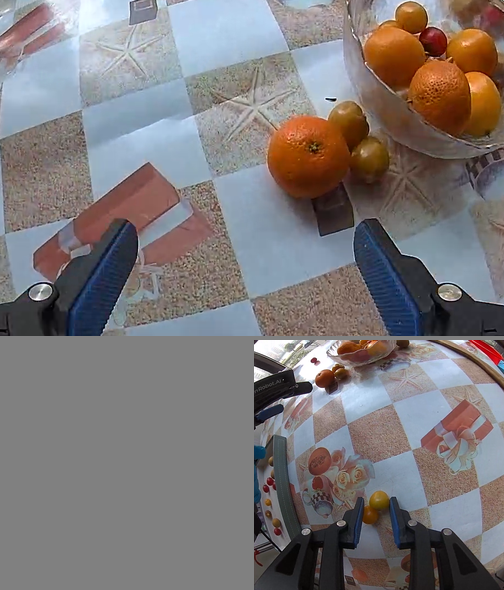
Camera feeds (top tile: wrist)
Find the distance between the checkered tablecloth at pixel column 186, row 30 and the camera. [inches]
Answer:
Maybe 8.3 in.
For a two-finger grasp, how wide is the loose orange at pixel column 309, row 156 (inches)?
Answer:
Somewhere near 1.5 in.
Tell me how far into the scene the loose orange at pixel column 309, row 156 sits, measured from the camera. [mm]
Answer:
Maybe 147 mm.
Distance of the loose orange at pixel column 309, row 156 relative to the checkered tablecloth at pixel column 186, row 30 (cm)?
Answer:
Just about 12.0 cm.
